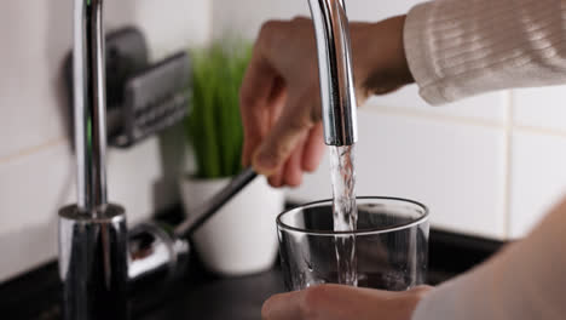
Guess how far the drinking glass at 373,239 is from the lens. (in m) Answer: Depth: 0.698 meters.
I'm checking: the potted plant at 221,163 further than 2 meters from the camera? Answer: No
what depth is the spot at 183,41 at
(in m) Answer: About 1.096 meters from the camera.
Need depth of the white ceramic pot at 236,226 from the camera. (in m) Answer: About 1.056 meters.
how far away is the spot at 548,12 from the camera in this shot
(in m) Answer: That's 0.782 meters.
